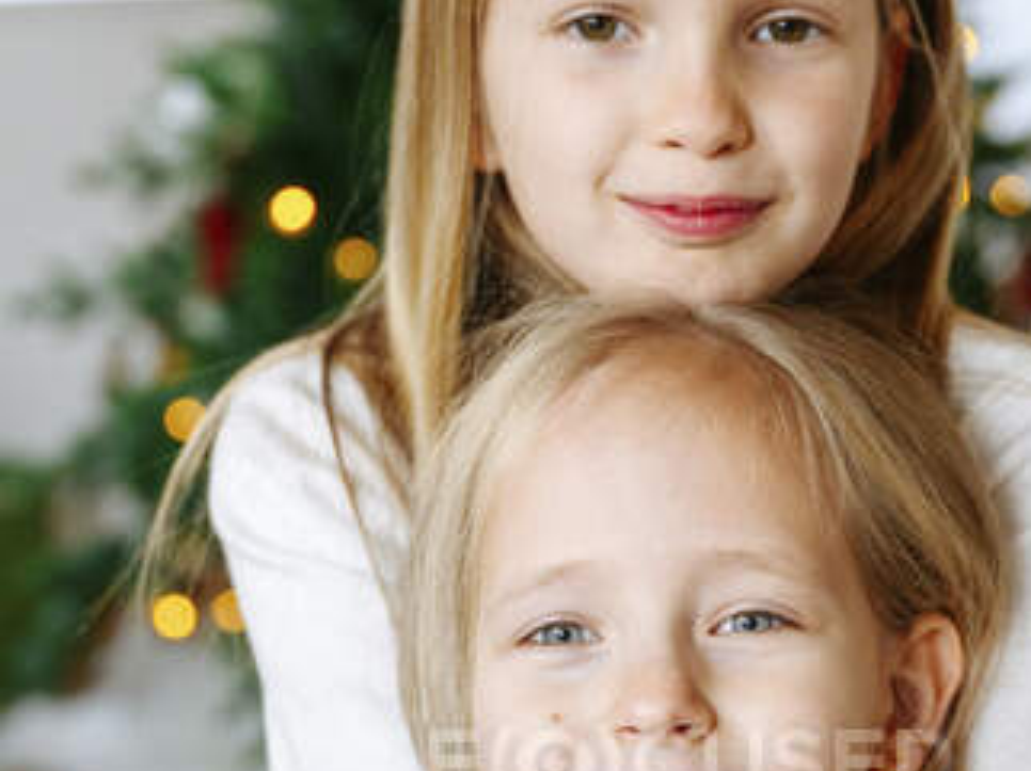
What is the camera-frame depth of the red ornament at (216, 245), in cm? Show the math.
Opposite edges: (218, 196), (218, 294)
Actual size parallel to the image plane ≈ 9.9 cm
Size in pixels = 294 - 196 = 98 px
Focal length ≈ 2300 px
Distance = focal length * actual size / size in pixels = 2300 * 9.9 / 98 = 232.3 cm
